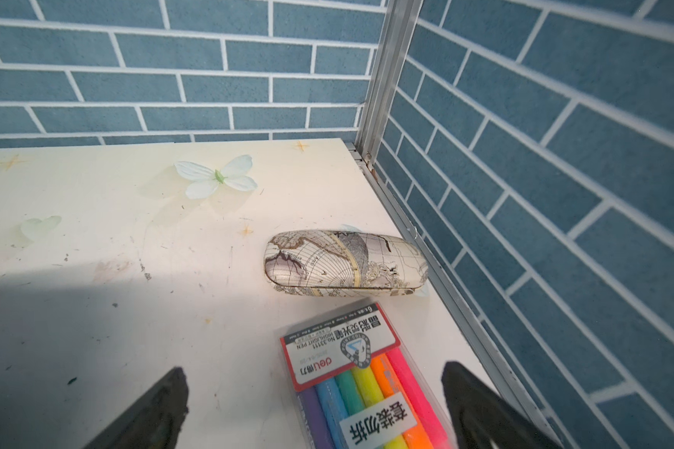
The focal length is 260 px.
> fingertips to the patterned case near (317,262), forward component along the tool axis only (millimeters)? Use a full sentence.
Along where the gripper points, the separation between its tips and the patterned case near (317,262) is 128 millimeters.
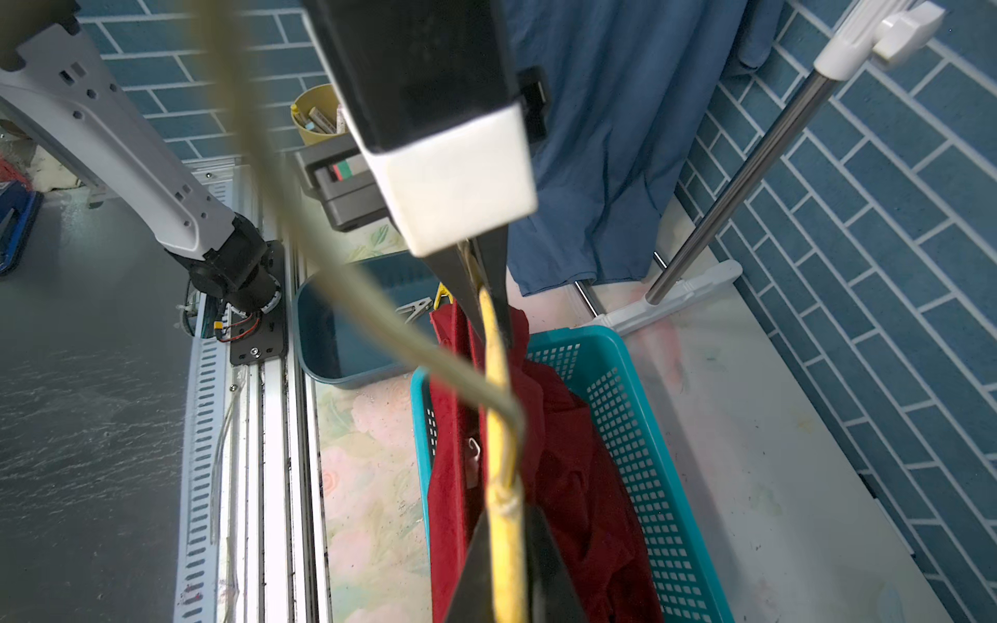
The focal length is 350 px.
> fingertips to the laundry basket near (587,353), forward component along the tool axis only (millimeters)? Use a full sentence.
Along where the gripper points, the separation between its tips and the laundry basket near (587,353) is 334 millimeters.
